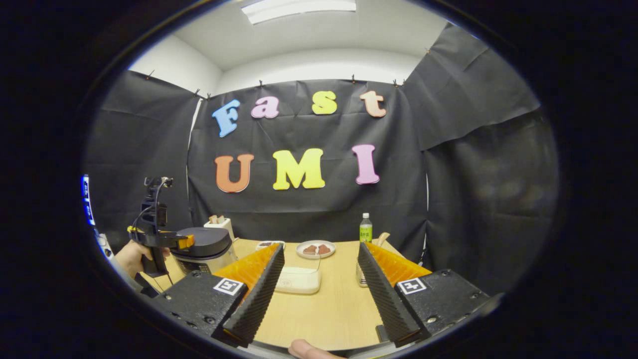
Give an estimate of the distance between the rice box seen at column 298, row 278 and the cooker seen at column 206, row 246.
13 inches.
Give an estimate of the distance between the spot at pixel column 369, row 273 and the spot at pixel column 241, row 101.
60 inches.
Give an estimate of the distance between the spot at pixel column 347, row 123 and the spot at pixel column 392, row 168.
20 inches.
